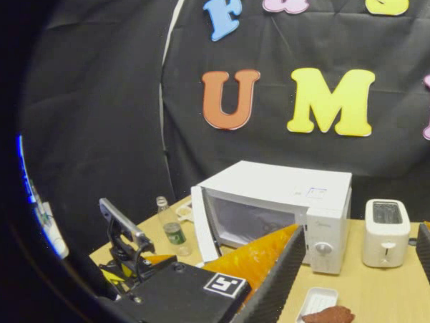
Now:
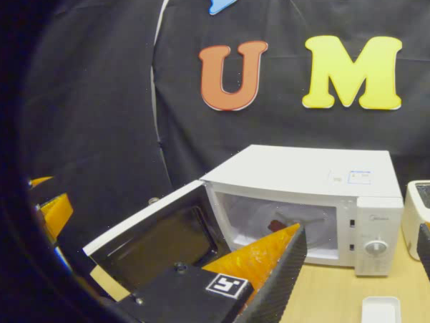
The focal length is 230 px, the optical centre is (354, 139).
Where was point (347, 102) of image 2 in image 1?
[324, 128]
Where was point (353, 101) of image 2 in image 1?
[330, 127]
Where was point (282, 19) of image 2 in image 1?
[273, 51]
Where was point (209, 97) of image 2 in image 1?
[209, 116]
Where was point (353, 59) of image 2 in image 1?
[331, 90]
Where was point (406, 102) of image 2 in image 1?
[376, 130]
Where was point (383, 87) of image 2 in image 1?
[356, 116]
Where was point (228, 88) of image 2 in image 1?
[226, 110]
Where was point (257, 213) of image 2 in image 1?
[244, 216]
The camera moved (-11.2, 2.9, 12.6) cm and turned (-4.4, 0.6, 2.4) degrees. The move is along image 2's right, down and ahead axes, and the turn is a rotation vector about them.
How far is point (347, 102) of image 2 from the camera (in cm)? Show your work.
In image 1: (324, 128)
Lens distortion: too large to triangulate
Depth: about 83.5 cm
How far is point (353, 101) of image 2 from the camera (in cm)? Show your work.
In image 1: (330, 127)
Lens distortion: too large to triangulate
Depth: about 83.4 cm
